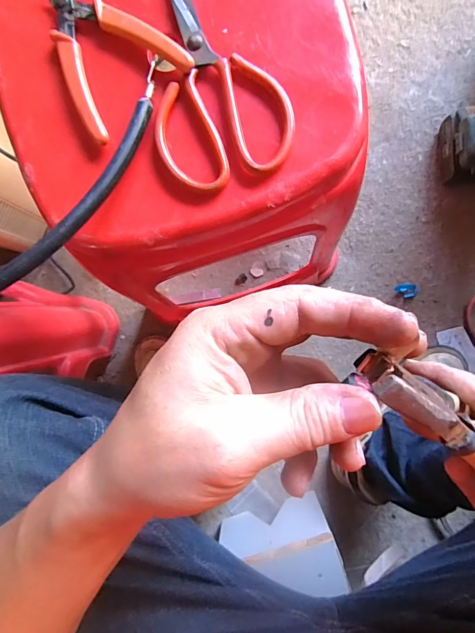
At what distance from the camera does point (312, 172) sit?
0.272 meters

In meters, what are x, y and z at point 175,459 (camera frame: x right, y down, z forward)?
(-0.023, 0.052, 0.142)

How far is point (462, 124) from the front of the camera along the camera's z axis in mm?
613

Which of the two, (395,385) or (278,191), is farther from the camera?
(278,191)

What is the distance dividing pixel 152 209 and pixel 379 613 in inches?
15.10

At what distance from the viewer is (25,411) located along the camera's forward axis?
27.2 cm

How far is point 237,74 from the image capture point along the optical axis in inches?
10.69

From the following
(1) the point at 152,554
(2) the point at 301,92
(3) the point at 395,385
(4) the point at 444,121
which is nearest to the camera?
(3) the point at 395,385

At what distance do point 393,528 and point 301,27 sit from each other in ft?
2.386

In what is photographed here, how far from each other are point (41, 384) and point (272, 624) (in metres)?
0.278

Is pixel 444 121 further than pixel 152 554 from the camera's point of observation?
Yes

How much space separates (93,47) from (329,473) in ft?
2.188

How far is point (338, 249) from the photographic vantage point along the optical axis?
0.691m

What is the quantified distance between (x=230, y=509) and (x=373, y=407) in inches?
24.97

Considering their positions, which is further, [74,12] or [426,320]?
[426,320]

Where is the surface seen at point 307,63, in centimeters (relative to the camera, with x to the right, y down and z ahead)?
(4.9, -17.8, 27.3)

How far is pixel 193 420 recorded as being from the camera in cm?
14.3

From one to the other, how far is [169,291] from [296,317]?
22.72 inches

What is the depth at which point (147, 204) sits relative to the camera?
277 mm

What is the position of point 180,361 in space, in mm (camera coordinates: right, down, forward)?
(-22, 18, 151)

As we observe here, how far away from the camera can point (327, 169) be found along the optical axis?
0.271 m

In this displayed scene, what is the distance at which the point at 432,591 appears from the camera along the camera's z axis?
0.329 m

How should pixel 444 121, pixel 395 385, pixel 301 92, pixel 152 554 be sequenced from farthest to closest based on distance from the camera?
1. pixel 444 121
2. pixel 152 554
3. pixel 301 92
4. pixel 395 385
